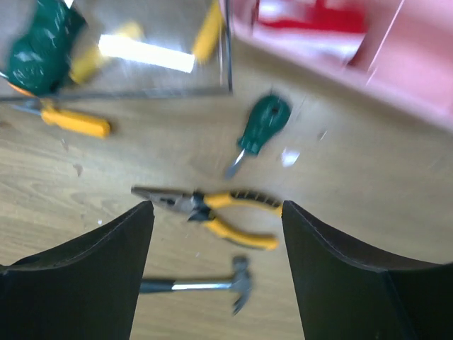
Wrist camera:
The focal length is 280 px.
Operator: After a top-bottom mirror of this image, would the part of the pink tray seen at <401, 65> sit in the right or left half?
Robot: right
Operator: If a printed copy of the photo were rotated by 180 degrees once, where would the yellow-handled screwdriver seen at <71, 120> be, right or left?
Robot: right
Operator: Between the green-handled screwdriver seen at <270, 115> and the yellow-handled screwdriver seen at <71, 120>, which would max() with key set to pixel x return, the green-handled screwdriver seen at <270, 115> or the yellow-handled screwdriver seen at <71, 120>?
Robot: the green-handled screwdriver
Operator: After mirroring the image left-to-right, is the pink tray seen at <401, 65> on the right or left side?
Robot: left
